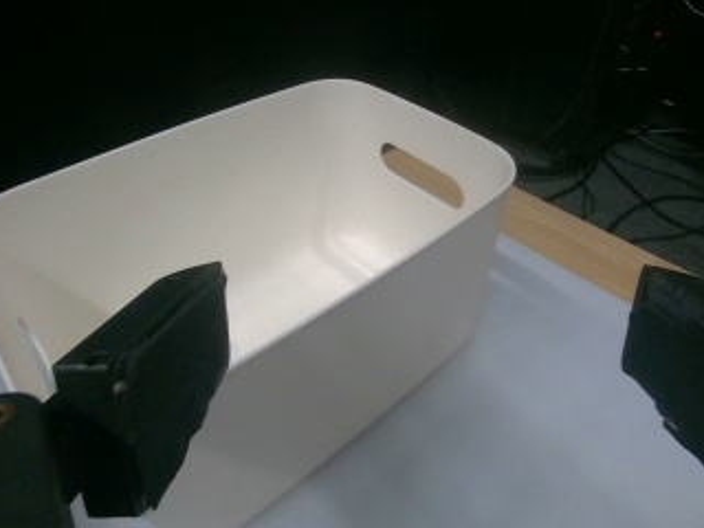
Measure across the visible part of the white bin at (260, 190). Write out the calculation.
Actual size ≈ 22.4 cm
Edge pixels: (200, 120), (327, 455)
Size in pixels = √((327 − 200)² + (455 − 120)²) = 358 px
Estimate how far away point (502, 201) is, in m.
0.254
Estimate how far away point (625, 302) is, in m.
0.384
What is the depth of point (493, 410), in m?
0.318
